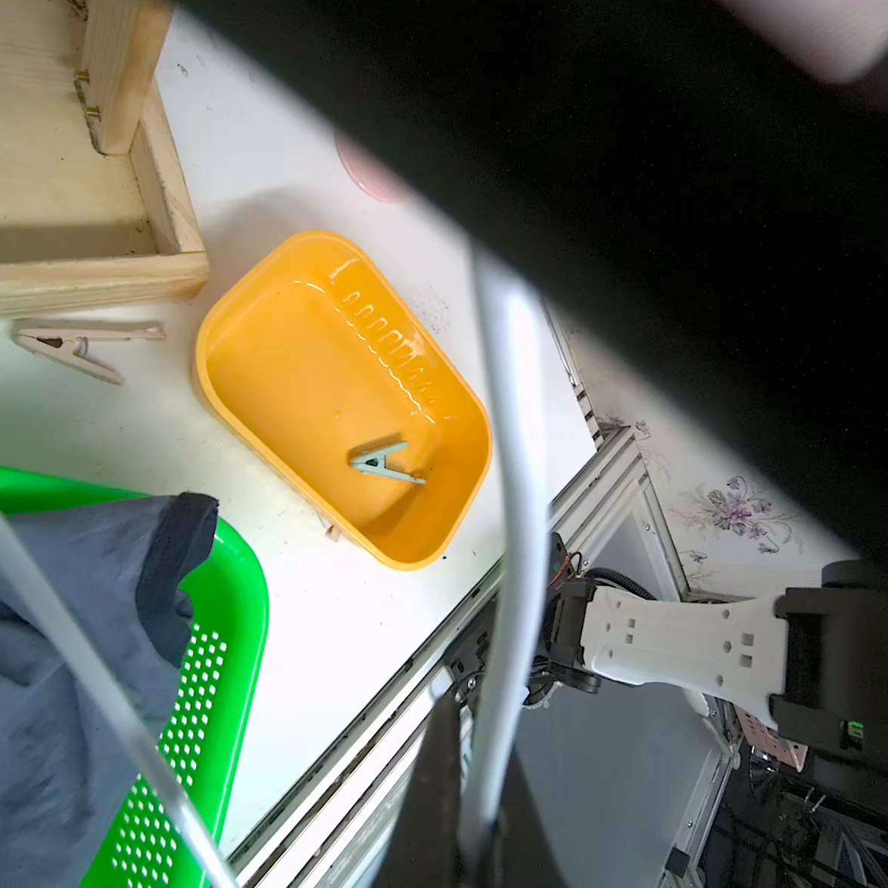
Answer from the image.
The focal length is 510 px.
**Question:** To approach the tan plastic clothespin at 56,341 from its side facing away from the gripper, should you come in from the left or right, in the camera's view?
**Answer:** Left.

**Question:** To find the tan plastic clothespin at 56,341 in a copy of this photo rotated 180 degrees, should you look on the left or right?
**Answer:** Right.

